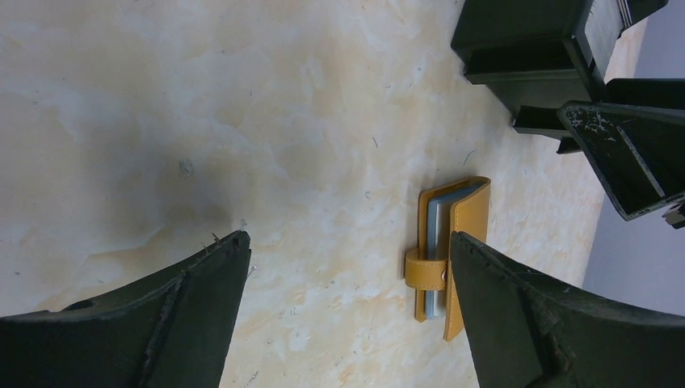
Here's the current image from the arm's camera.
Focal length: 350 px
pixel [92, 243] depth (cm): 12.4
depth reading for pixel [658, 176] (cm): 19.5
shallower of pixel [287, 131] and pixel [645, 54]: pixel [287, 131]
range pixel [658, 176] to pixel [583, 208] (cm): 34.0
